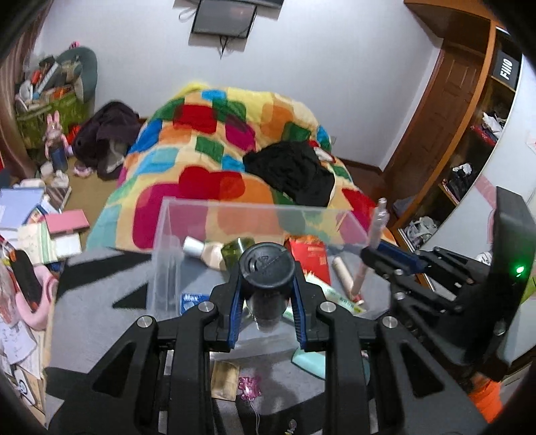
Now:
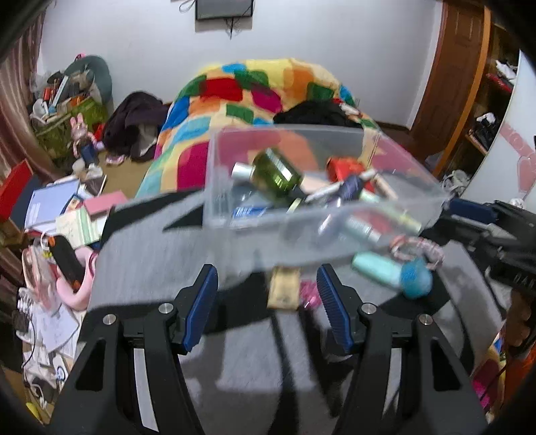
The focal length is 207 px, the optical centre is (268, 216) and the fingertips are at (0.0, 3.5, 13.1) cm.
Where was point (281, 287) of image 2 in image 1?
[221, 381]
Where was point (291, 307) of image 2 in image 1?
[229, 398]
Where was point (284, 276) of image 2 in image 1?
[224, 371]
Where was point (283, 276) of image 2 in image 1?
[223, 372]
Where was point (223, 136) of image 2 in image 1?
[176, 206]
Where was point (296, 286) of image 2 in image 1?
[235, 380]
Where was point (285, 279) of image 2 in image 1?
[225, 374]
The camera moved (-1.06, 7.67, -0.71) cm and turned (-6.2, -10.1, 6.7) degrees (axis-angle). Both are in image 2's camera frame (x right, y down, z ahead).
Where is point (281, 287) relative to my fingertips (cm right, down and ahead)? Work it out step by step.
Match in image 1: (221, 381)
Lens distortion: too large to triangulate
Estimated depth ~ 16.3 cm
Right of the camera ~ 1.1 cm
Down from the camera ~ 5.9 cm
Offset = (right, down, depth) - fingertips = (1.1, 5.9, 16.3) - (0.0, 3.5, 13.1) = (1.1, 2.4, 3.2) cm
If I closed now, would that point be between the fingertips? no
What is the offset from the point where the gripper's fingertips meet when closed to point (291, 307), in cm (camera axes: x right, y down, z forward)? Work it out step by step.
Match in image 1: (229, 398)
Lens distortion: too large to triangulate
Estimated depth ~ 15.1 cm
Right of the camera ~ 1.8 cm
Down from the camera ~ 7.2 cm
Offset = (right, down, depth) - fingertips = (1.8, 7.2, 15.1) - (0.0, 3.5, 13.1) = (1.8, 3.7, 2.0) cm
If I closed now, would that point be between the fingertips? no
